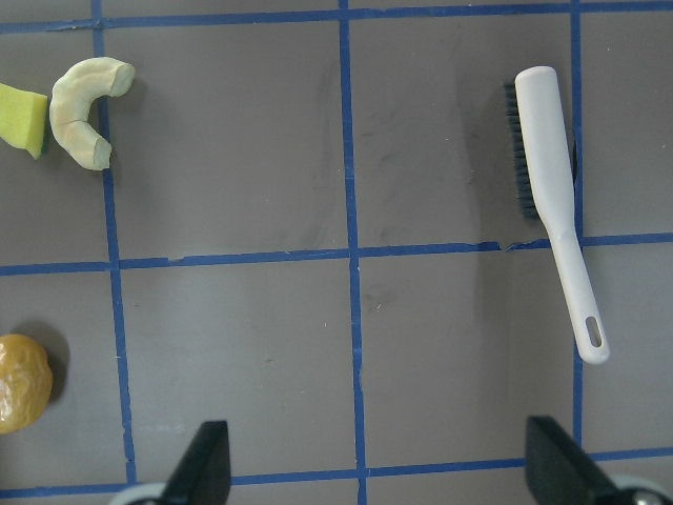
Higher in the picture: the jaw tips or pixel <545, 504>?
The jaw tips are higher in the picture.
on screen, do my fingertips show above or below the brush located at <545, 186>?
In the shot, the fingertips are below the brush located at <545, 186>.
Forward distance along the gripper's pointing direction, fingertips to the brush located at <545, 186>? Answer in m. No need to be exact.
Along the tool axis, the brush located at <545, 186> sits beyond the tool tip by 0.31 metres.
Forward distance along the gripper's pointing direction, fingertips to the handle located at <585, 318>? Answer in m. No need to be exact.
Along the tool axis, the handle located at <585, 318> sits beyond the tool tip by 0.29 metres.
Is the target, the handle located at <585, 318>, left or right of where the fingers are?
Horizontally, the handle located at <585, 318> is offset from the gripper to the right.
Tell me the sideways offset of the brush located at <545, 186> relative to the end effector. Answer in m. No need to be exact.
The lateral move that lines the hand up with the brush located at <545, 186> is 0.18 metres right.
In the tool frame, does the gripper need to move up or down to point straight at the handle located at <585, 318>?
In gripper coordinates, the vertical direction toward the handle located at <585, 318> is down.
